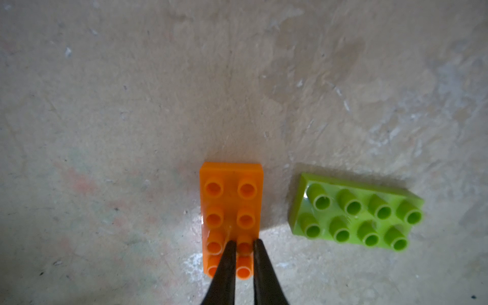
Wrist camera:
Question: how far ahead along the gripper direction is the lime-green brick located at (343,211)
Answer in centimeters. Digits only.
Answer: 0.6

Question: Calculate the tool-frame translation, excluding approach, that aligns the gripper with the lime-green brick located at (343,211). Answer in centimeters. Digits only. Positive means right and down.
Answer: (5.2, -2.1)

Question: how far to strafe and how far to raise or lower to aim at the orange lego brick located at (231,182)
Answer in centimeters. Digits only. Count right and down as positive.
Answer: (-0.6, -3.7)

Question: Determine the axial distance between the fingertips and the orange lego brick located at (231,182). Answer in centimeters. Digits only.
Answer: 0.7

